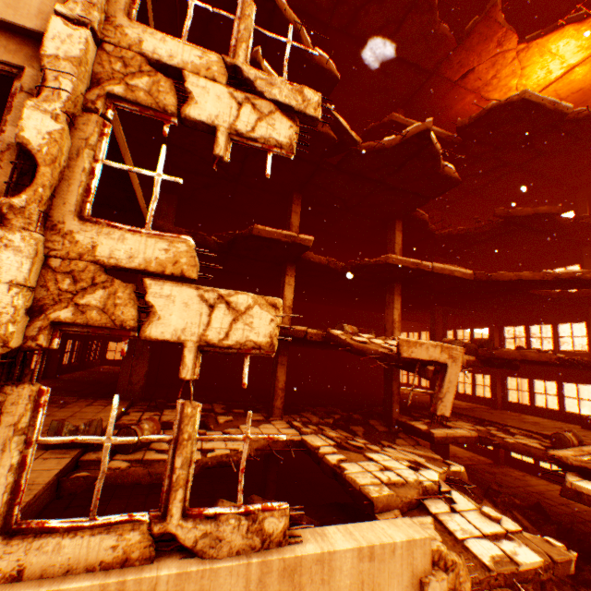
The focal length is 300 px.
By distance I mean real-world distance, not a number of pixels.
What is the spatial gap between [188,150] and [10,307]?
8.95 metres

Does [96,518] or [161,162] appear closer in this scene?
[96,518]

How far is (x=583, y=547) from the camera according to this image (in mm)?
7938

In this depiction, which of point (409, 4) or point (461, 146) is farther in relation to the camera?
point (461, 146)

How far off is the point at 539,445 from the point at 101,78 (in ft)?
47.0

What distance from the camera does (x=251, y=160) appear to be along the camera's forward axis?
10.4 meters

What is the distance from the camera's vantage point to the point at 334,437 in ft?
27.3

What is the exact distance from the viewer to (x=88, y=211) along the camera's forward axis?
3262 millimetres

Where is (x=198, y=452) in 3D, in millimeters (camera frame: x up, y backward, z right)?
(-3460, -6531, -2153)

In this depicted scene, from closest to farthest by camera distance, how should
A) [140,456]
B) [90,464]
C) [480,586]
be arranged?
[480,586], [90,464], [140,456]

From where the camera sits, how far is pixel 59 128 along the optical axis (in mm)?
3053

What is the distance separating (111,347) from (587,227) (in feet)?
162

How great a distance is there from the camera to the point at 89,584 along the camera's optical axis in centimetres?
263

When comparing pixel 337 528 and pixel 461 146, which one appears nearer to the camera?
pixel 337 528

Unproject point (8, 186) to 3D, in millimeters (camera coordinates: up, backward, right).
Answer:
(1056, -2877, -2792)

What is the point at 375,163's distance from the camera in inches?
392

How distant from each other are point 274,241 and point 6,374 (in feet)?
24.5

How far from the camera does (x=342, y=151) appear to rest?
33.2 feet

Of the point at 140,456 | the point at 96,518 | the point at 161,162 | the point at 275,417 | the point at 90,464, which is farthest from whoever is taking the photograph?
the point at 275,417

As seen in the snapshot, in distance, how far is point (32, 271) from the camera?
2.85 metres

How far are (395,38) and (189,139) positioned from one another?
363 inches

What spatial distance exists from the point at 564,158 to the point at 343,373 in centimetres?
1591

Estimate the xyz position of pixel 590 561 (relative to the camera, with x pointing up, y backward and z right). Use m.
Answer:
(-6.75, -7.48, 7.47)
